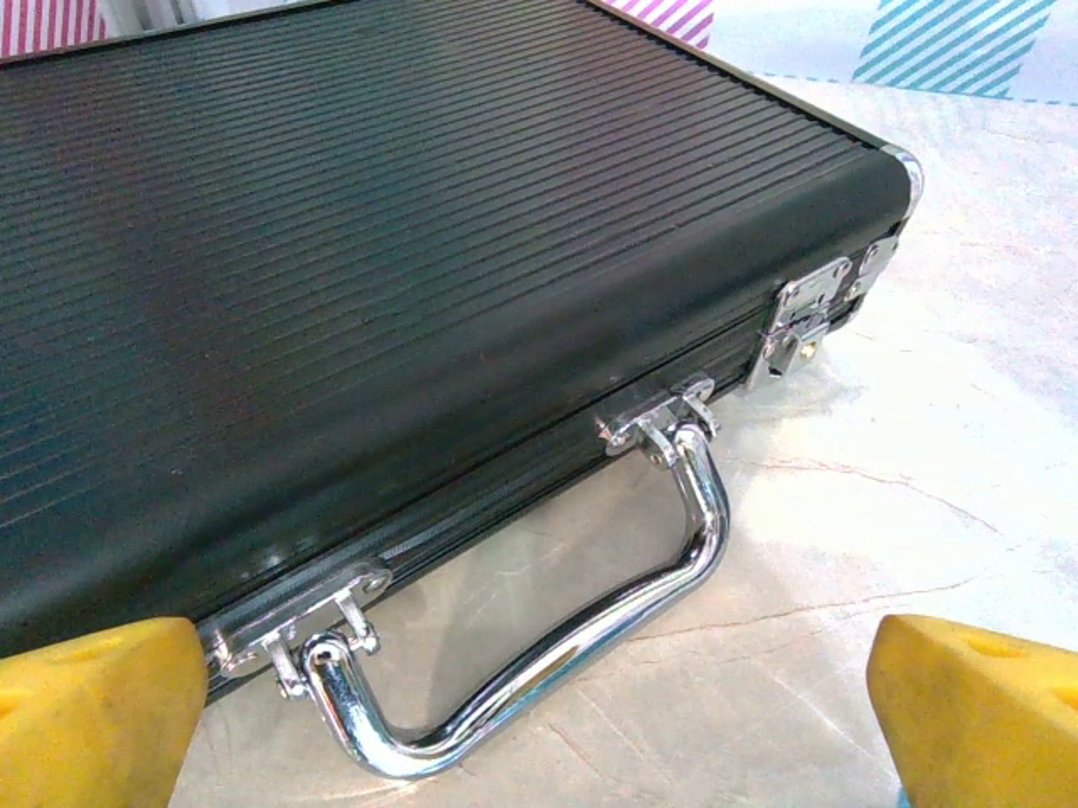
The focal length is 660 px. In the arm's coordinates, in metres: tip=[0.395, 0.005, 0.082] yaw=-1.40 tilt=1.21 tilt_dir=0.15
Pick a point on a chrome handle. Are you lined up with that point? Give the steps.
Chrome handle: pixel (570, 647)
Where the gripper would land if it went straight down: (518, 777)
Error right in the picture ≈ 0.011 m
Error up in the picture ≈ 0.023 m
Picture right, in the arm's axes = (cos(yaw), sin(yaw)) = (cos(-1.40), sin(-1.40)) = (0.170, -0.985)
Picture up, in the arm's axes = (-sin(yaw), cos(yaw)) = (0.985, 0.170)
Move = error right × picture right + error up × picture up = 0.011 × (0.170, -0.985) + 0.023 × (0.985, 0.170) = (0.025, -0.007) m
Goal = tip + move = (0.395, 0.005) + (0.025, -0.007) = (0.420, -0.002) m
Length of the move = √(0.025² + (-0.007)²) = 0.026 m
Lined up (within 0.02 m)? 0.026 ≥ 0.02, so no
